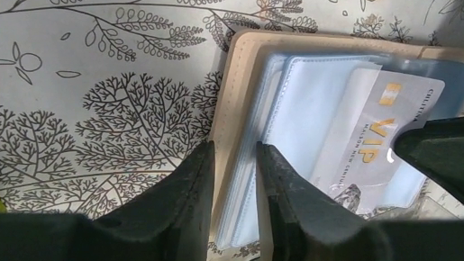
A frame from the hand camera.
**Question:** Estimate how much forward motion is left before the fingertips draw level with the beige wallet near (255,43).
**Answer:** Estimated 2.4 cm.

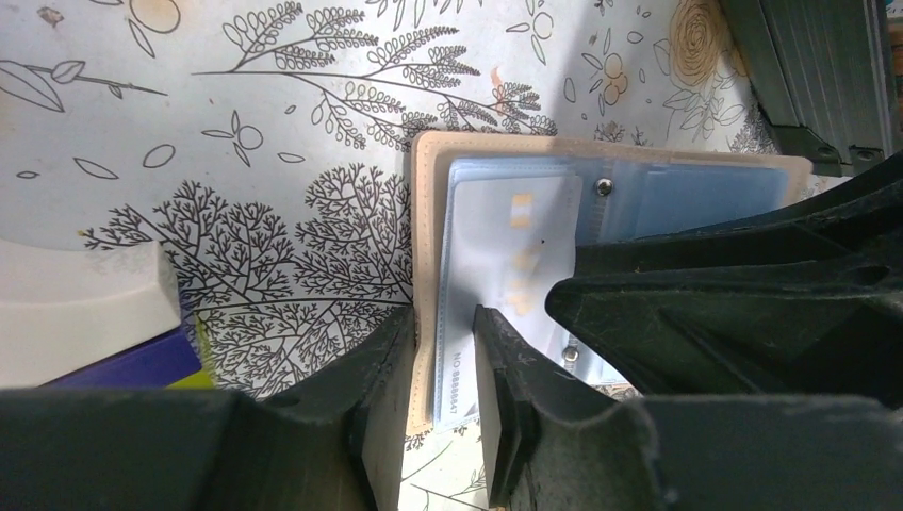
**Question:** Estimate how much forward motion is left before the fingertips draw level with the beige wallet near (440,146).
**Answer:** Estimated 3.2 cm.

